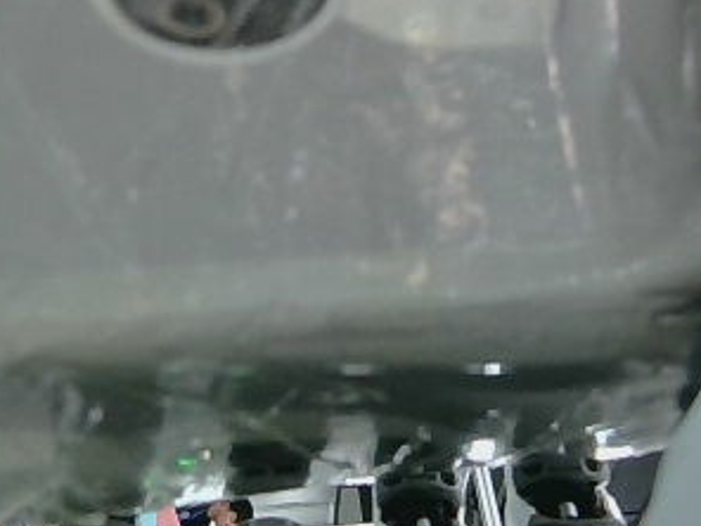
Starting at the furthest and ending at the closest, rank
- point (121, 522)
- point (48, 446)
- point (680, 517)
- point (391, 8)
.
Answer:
point (121, 522)
point (48, 446)
point (391, 8)
point (680, 517)

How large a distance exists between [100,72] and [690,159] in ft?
0.195

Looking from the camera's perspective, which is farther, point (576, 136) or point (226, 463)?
point (226, 463)

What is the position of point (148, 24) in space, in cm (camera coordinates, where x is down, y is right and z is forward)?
(-2.5, -2.2, 11.6)

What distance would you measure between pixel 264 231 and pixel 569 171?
30 millimetres

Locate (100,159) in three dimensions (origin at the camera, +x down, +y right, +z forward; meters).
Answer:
(-0.010, -0.025, 0.109)

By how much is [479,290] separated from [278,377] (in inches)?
0.92

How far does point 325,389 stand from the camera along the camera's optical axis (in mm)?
120

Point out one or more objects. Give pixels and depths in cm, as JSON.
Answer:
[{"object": "box", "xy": [143, 46], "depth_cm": 11.3}]

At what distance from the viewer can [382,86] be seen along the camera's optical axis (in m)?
0.111

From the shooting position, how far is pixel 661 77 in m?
0.110

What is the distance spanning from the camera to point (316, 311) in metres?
0.105

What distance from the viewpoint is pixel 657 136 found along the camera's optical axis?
109 mm

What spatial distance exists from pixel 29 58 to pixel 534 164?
0.053 metres

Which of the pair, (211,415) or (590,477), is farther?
(590,477)

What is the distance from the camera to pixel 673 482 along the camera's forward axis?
3.64 inches

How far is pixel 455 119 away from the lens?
0.110 meters

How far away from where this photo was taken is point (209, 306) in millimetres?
105
